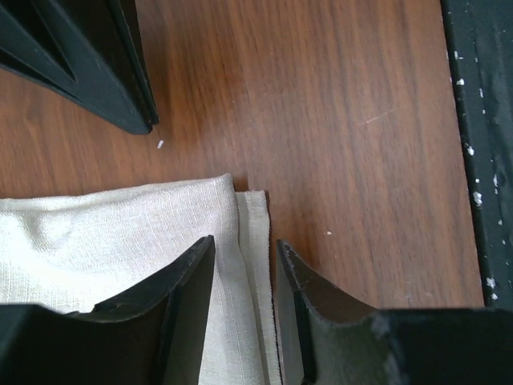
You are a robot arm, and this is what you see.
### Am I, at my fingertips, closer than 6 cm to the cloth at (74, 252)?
no

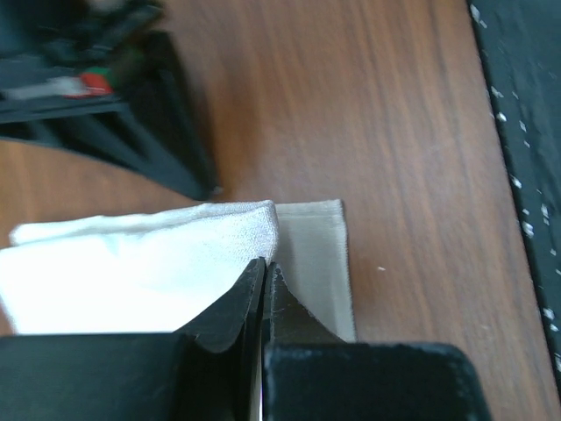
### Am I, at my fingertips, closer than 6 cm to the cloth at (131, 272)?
no

